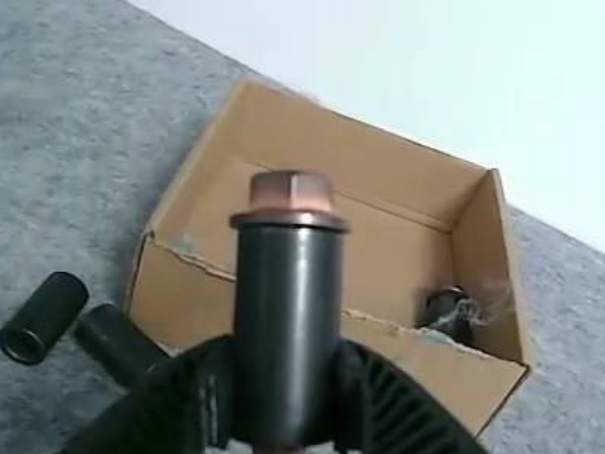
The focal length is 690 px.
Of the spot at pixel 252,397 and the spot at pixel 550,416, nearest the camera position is the spot at pixel 252,397.
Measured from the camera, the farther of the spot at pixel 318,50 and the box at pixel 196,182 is the spot at pixel 318,50.
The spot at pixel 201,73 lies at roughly 471 mm from the camera.
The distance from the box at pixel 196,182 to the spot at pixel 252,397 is 207 mm.
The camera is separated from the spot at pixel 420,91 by 462 mm.
